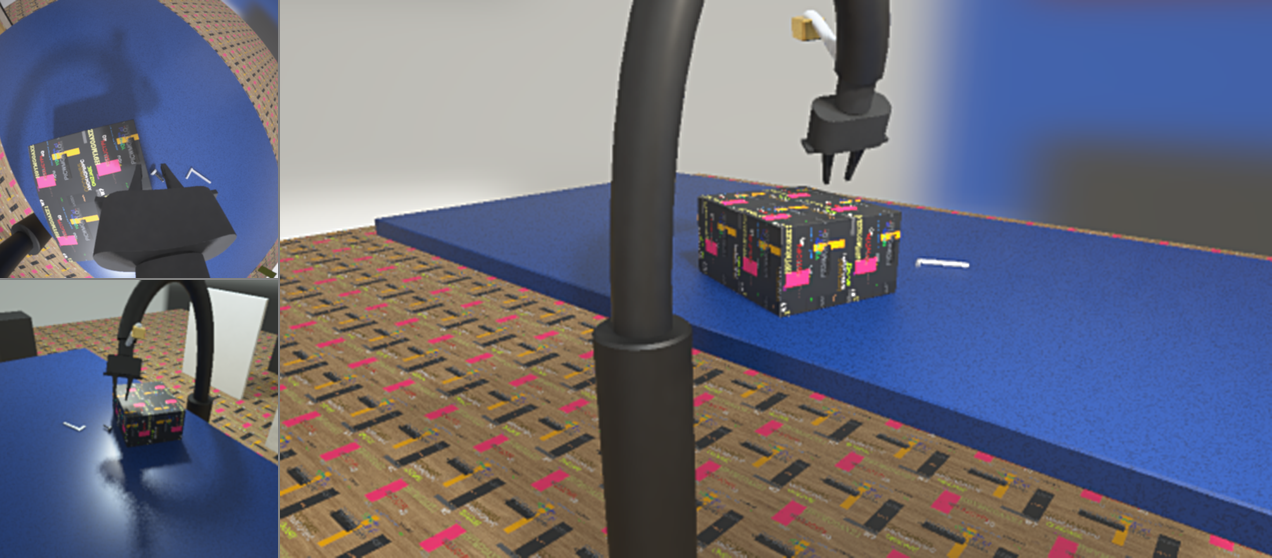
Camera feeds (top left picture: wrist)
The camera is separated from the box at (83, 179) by 6.6 in.
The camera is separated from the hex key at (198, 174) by 11.4 in.
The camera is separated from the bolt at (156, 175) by 10.6 in.
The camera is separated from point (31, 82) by 10.4 in.
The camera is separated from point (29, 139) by 9.8 in.
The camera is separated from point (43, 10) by 11.9 in.
